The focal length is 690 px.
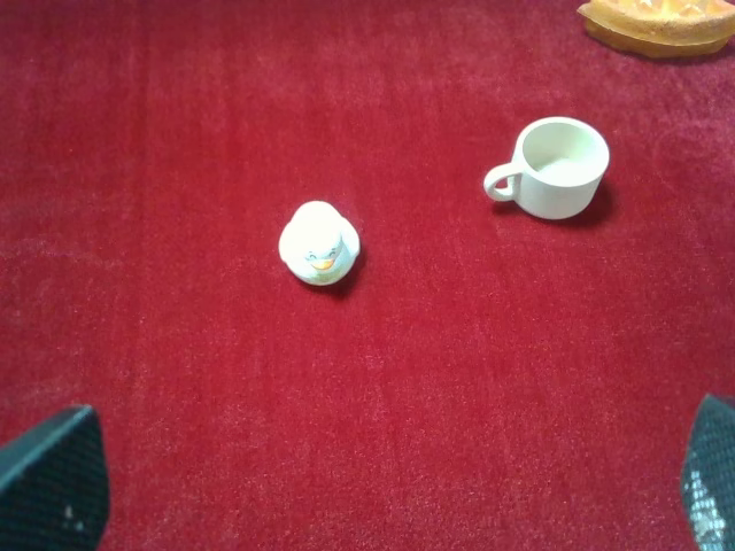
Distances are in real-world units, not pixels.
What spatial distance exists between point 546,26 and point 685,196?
0.576 ft

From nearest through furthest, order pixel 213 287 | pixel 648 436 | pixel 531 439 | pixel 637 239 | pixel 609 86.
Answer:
pixel 648 436 < pixel 531 439 < pixel 213 287 < pixel 637 239 < pixel 609 86

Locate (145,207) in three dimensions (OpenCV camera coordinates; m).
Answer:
(-0.142, -0.045, 0.436)

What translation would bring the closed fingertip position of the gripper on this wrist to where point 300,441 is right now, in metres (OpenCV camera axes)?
(-0.041, 0.054, 0.239)

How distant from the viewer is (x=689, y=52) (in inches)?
20.26

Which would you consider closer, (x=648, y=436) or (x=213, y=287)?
(x=648, y=436)

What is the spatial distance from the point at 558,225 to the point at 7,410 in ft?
1.094

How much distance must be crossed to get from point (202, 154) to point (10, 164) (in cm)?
12.0

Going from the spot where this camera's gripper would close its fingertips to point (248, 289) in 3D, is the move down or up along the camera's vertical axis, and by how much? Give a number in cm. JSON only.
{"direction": "up", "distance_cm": 2.4}

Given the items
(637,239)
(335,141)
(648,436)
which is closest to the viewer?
(648,436)

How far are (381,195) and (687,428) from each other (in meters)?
0.223

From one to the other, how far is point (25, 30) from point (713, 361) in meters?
0.514

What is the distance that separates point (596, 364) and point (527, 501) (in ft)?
0.294

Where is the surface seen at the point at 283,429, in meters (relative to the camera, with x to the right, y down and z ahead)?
(-0.047, 0.079, 0.366)

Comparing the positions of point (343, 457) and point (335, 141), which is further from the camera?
point (335, 141)

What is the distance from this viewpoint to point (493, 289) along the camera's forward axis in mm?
417

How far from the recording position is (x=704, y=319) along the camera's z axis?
1.348ft

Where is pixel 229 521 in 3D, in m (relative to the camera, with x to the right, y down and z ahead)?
(-0.070, 0.118, 0.341)

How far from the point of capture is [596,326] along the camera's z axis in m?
0.406

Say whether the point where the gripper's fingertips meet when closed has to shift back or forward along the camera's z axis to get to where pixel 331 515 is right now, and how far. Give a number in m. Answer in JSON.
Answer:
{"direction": "forward", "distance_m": 0.220}

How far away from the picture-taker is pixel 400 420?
37.1cm

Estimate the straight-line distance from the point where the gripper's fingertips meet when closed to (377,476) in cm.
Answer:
24.1

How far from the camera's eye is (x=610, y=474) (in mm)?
360

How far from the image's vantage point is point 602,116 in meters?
0.492

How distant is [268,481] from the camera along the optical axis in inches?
13.84

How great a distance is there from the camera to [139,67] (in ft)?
1.633

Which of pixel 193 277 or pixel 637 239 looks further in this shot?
pixel 637 239
